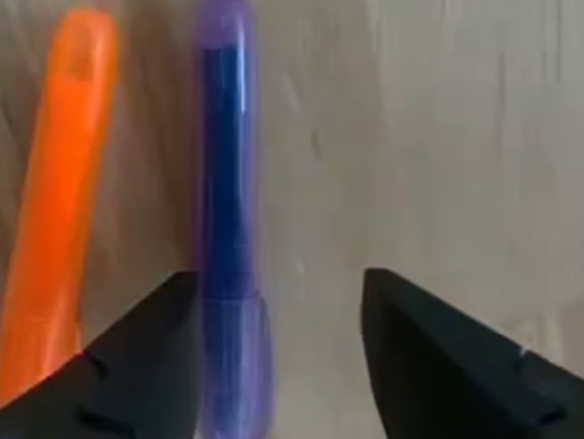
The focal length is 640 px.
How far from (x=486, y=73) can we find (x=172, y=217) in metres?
0.063

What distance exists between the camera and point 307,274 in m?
0.124

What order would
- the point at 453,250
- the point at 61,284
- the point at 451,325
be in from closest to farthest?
1. the point at 451,325
2. the point at 61,284
3. the point at 453,250

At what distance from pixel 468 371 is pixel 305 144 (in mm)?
56

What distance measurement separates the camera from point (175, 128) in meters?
0.110

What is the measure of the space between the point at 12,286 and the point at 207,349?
36 millimetres

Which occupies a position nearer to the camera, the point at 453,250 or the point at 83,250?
the point at 83,250

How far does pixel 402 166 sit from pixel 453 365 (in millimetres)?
54

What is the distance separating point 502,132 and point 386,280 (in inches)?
1.65

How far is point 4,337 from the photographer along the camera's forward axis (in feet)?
0.355

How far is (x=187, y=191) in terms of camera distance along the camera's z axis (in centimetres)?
11.4

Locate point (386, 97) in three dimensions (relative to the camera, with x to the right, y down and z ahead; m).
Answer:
(0.017, -0.022, 0.117)

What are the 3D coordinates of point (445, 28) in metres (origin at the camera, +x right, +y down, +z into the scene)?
(0.027, -0.034, 0.115)

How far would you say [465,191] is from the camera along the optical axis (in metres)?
0.126

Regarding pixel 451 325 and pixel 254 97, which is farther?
pixel 254 97

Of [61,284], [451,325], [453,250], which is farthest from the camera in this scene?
[453,250]

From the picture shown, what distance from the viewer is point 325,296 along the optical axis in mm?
127

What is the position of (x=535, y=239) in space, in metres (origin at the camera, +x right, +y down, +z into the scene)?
(0.048, 0.004, 0.133)

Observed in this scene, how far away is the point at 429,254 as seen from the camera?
0.423 feet

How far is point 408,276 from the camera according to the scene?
12.9 centimetres

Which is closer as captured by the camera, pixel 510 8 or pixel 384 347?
pixel 384 347

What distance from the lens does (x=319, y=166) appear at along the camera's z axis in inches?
4.65

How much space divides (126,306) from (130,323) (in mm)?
38
